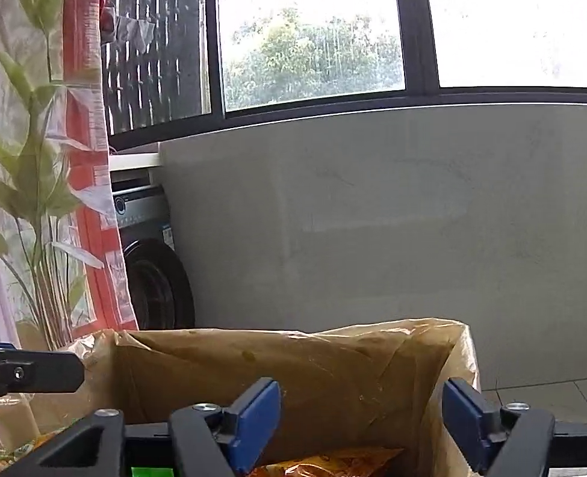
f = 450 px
Of the surface at 539,143 and the surface at 433,361, which one is farther from the camera?
=> The surface at 539,143.
Give the pixel coordinates of an orange snack bag.
=> 319,475
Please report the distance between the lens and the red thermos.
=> I can't tell, because I don't see any red thermos.
How far back from the lens is the surface at 510,16?
=> Around 52.1 inches.
